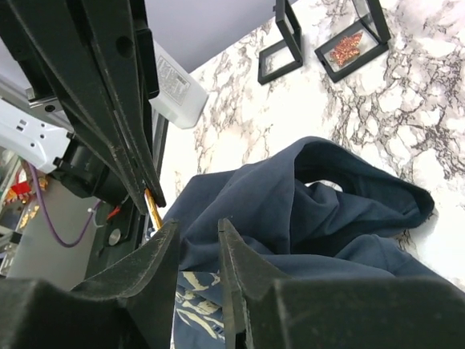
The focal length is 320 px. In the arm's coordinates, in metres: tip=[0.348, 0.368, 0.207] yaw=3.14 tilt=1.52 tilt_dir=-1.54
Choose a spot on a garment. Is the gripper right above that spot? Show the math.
Garment: pixel (317, 231)
Going straight down, the gripper lands at: (335, 311)
Gap right in the image ≈ 0.020 m, after correcting for the viewing angle (in raw pixels, the point is left of the landing spot)
Gap up in the image ≈ 0.043 m
Image right, in the arm's axes = (cos(yaw), sin(yaw)) = (cos(3.14), sin(3.14)) = (-1.000, 0.002)
Image up, in the arm's axes = (-sin(yaw), cos(yaw)) = (-0.002, -1.000)
Move = gap right × image right + gap up × image up = 0.020 × (-1.000, 0.002) + 0.043 × (-0.002, -1.000) = (-0.020, -0.043) m
Target = tip + move = (0.348, 0.368) + (-0.020, -0.043) = (0.328, 0.325) m
Distance to move = √((-0.020)² + (-0.043)²) = 0.047 m
Lined up (within 0.02 m)? 0.047 ≥ 0.02, so no
